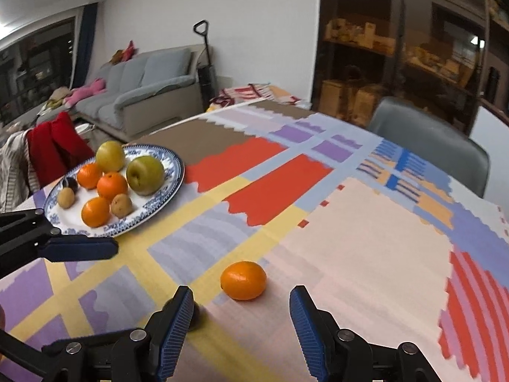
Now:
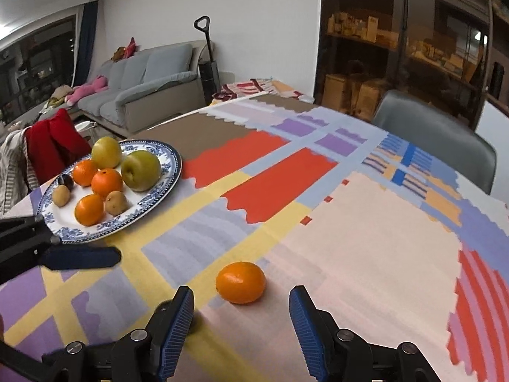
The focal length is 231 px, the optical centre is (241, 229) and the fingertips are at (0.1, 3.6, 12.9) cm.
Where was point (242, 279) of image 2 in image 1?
[245, 277]
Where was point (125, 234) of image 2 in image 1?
[131, 235]
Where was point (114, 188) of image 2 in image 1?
[119, 191]
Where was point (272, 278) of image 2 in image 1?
[272, 277]
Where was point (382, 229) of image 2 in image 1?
[376, 232]
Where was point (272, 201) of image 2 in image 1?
[271, 205]
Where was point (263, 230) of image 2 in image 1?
[262, 232]
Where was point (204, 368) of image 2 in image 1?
[208, 361]
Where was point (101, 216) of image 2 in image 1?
[108, 219]
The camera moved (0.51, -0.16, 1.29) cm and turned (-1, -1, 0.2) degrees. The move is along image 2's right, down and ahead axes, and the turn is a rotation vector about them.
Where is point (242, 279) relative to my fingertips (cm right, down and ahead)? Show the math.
Match in image 1: (245, 277)
Lens distortion: small
With the camera's turn undone = (245, 277) rotated by (1, 1, -0.2) degrees = (249, 273)
Shift in x = 249 - 242 = 7 px, too small to triangulate
Depth by eye ≈ 15.2 cm
Right of the camera = (x - centre x) · depth / focal length = (242 - 241) · 15.2 / 231 = 0.1 cm
Down from the camera = (y - centre y) · depth / focal length = (279 - 229) · 15.2 / 231 = 3.3 cm
Offset = (right, down, depth) - fingertips = (0.1, 3.3, 15.2) - (0.1, 3.6, 12.9) = (0.0, -0.3, 2.3) cm
If I closed now, would that point be between the fingertips? no
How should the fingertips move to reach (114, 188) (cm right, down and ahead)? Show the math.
Match in image 1: (119, 191)
Lens distortion: too large to triangulate
Depth by eye ≈ 23.5 cm
Right of the camera ≈ -14.8 cm
Down from the camera ≈ -4.7 cm
Offset = (right, down, depth) - fingertips = (-14.8, -4.7, 23.5) - (0.1, 3.6, 12.9) = (-14.9, -8.3, 10.6) cm
If I closed now, would that point be between the fingertips? no
